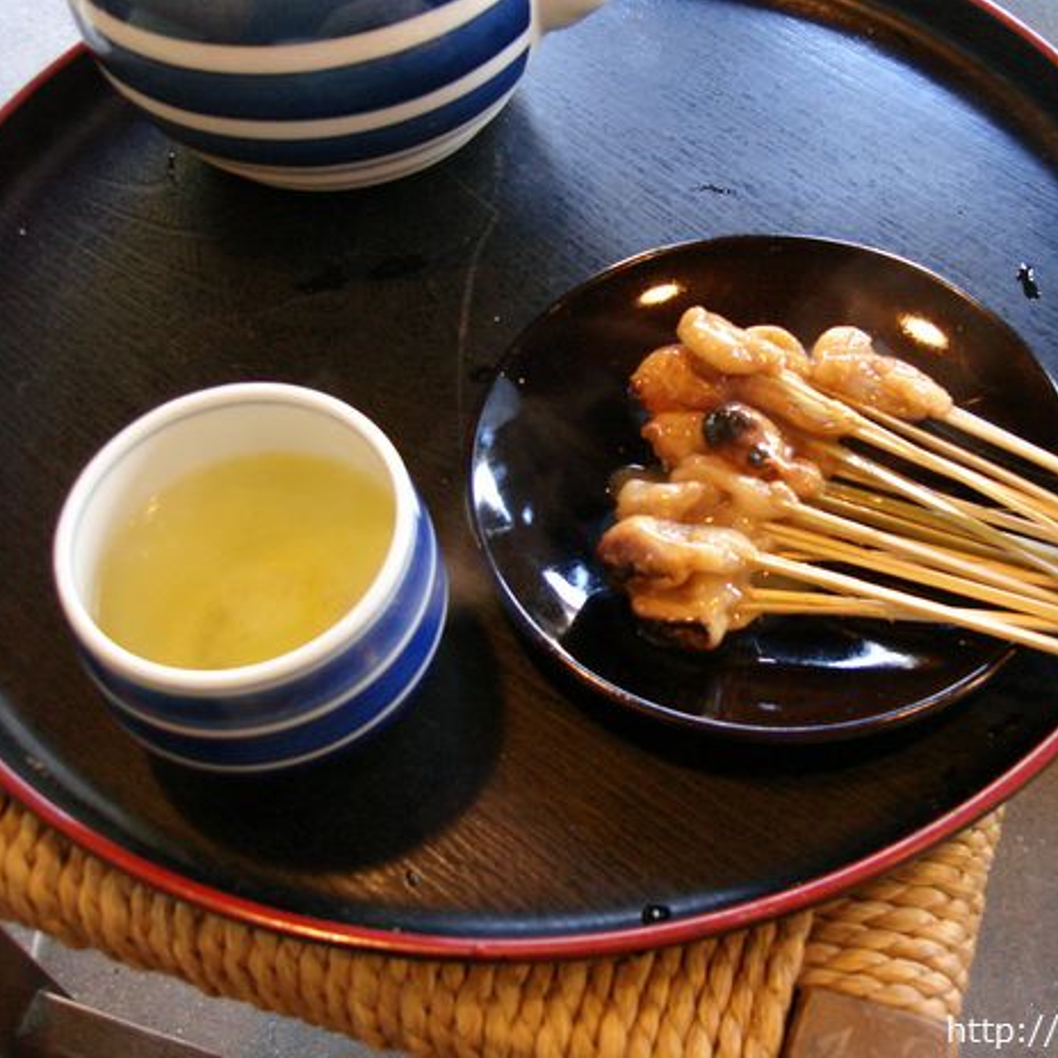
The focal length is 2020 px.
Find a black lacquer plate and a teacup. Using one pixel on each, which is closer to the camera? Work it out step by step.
Black lacquer plate: pixel (598, 441), depth ≈ 48.3 cm
Teacup: pixel (302, 671), depth ≈ 39.8 cm
Comparison: 39.8 < 48.3
Closer: teacup
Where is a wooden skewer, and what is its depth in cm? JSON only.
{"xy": [1036, 609], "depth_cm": 43.8}
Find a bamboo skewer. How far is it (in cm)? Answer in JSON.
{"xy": [986, 543], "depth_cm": 45.4}
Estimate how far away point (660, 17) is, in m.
0.59
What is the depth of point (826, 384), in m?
0.47
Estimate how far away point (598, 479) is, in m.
0.48
